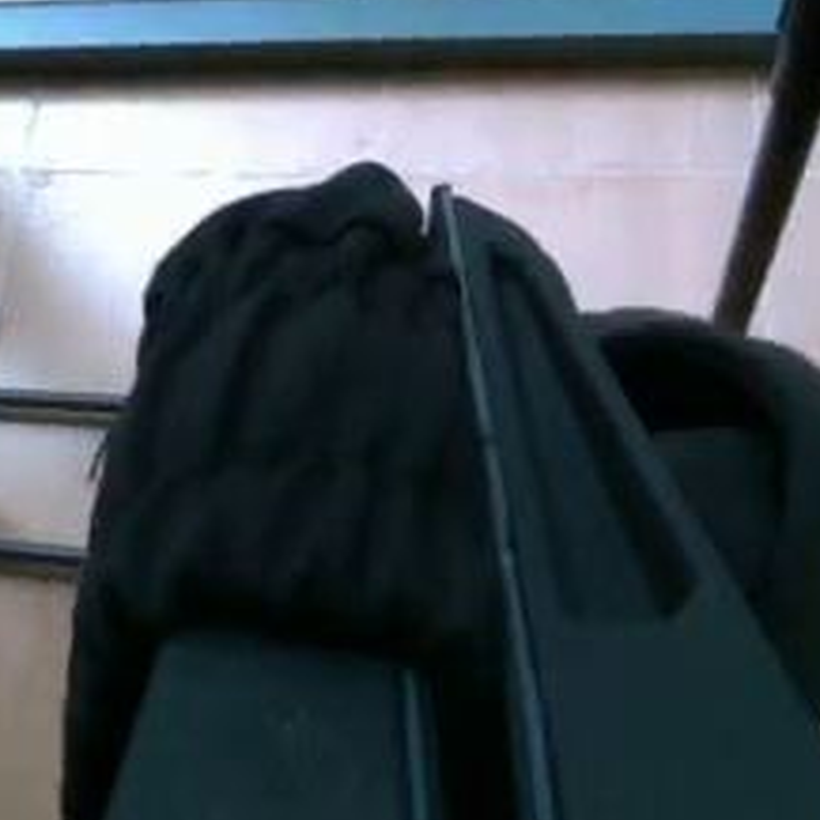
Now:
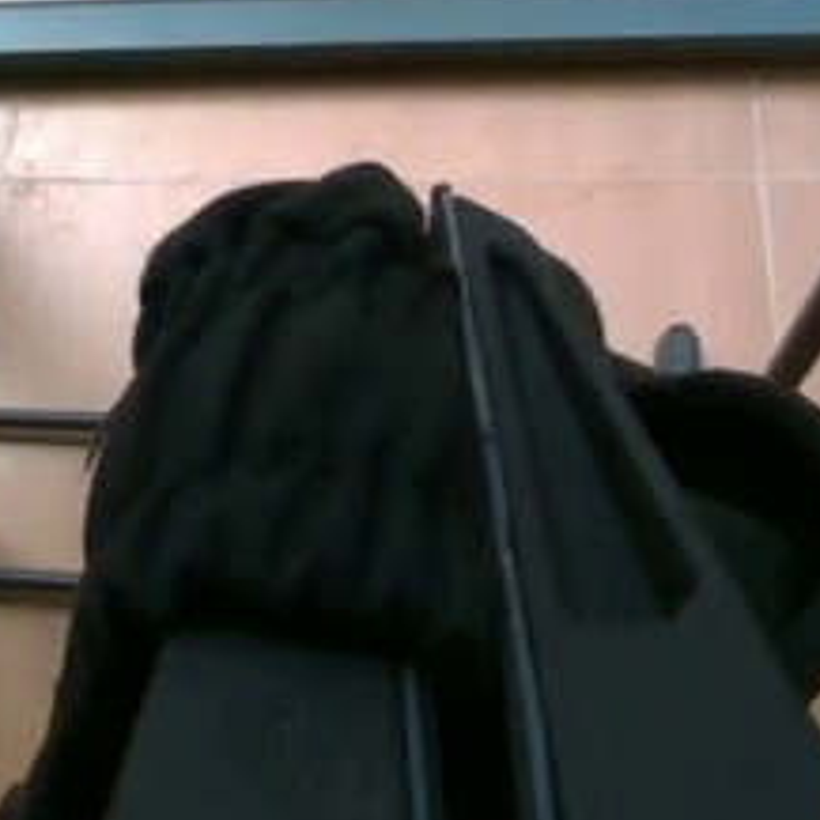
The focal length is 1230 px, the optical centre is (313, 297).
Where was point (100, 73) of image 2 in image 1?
[116, 70]
